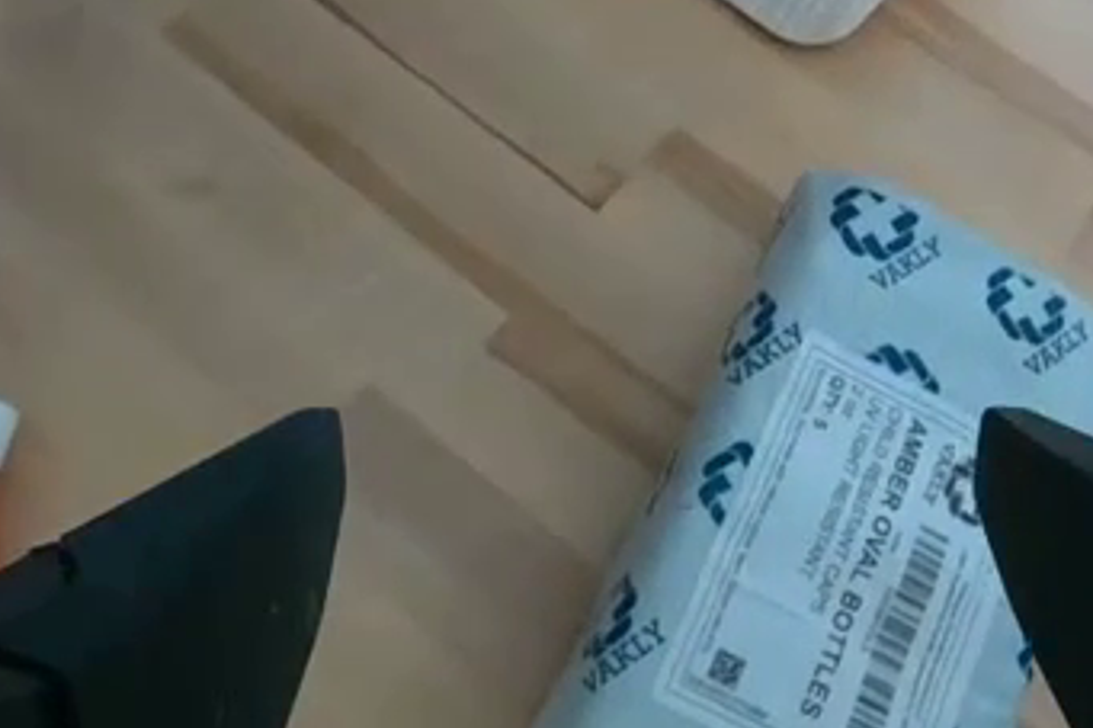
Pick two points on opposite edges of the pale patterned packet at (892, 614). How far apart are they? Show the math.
True size ≈ 11.0 cm
Opposite edges: (650, 497), (1028, 680)
Size in the image = √((1028 - 650)² + (680 - 497)²) = 420 px
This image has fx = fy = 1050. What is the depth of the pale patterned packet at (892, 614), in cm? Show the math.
Distance from the camera = focal length · true size / size in the image = 1050 · 11.0 / 420 = 27.5 cm
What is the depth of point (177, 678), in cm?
7.1
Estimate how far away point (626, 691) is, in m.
0.251
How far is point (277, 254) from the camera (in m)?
0.332
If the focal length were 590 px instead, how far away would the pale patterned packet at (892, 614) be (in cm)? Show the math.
Distance from the camera = focal length · true size / size in the image = 590 · 11.0 / 420 = 15.5 cm
